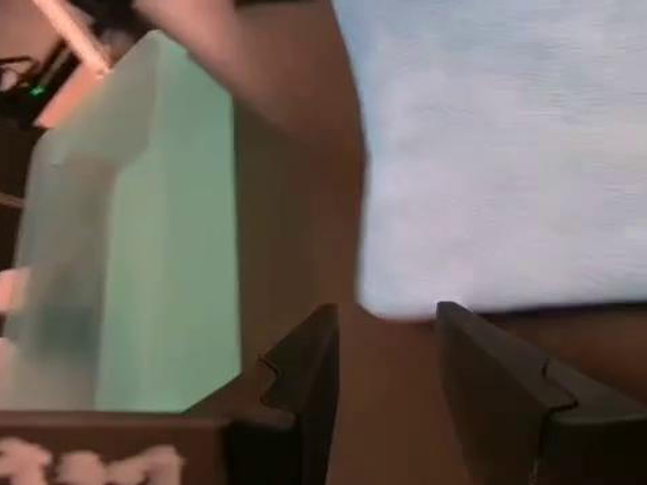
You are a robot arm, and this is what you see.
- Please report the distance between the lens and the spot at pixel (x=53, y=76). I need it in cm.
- It's about 64.7 cm away.
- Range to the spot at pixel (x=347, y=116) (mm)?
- 259 mm.
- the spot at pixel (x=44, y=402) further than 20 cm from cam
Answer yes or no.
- Yes
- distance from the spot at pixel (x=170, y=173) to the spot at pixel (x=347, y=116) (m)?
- Close to 0.109 m.
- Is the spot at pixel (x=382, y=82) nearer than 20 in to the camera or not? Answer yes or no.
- Yes
